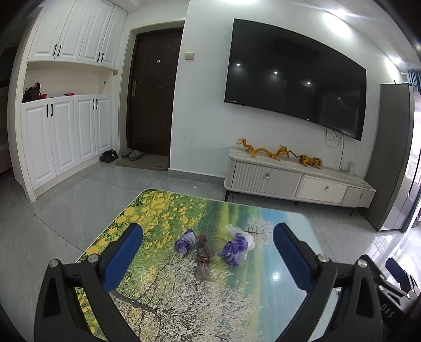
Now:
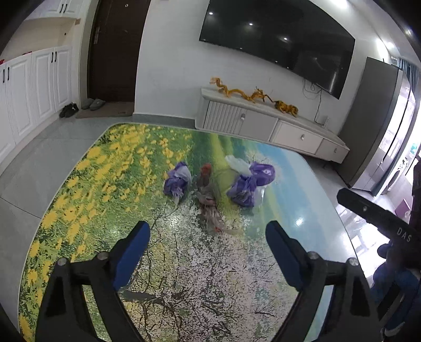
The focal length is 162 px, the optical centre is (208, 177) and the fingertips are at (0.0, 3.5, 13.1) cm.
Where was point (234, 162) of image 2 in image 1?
[232, 229]
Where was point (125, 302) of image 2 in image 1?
[133, 307]
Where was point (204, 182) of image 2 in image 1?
[201, 245]
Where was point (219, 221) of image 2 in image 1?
[206, 272]
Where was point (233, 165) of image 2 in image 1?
[231, 231]
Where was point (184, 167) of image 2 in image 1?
[191, 233]
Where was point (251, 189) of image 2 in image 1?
[234, 252]
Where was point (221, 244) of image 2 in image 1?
[205, 287]
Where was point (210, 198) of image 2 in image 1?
[205, 256]
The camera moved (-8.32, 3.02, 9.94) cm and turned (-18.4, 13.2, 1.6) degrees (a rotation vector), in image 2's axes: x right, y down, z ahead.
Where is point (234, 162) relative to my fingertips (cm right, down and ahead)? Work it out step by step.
Match in image 1: (232, 229)
Lens distortion: small
Without the rotation = (232, 229) rotated by (18.4, -13.2, -1.6) degrees = (195, 175)
Parallax in x = 195 - 234 = -39 px
Pixels from centre = 195 - 208 = -13 px
Depth = (focal length * move right - pixels from centre * move ahead) / parallax = (162 * (-8.32) - (-13) * 9.94) / (-39) = (-1347.84 - (-129.22)) / (-39) = -1218.62 / (-39) = 31.2 cm
Right of the camera = (x - centre x) * depth / focal length = (234 - 208) * 31.2 / 162 = 5.0 cm
Down from the camera = (y - centre y) * depth / focal length = (162 - 177) * 31.2 / 162 = -2.9 cm
Offset = (right, down, depth) - fingertips = (5.0, -2.9, 31.2) - (0.0, 3.5, 13.1) = (5.0, -6.4, 18.1) cm
Would the fingertips close on that exact spot? no
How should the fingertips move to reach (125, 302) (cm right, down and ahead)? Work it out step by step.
Match in image 1: (133, 307)
Lens distortion: too large to triangulate
Depth: about 11.6 cm
Right of the camera: about -8.8 cm
Down from the camera: about 13.4 cm
Offset = (right, down, depth) - fingertips = (-8.8, 13.4, 11.6) - (0.0, 3.5, 13.1) = (-8.8, 9.9, -1.5) cm
Would the fingertips close on that exact spot? no
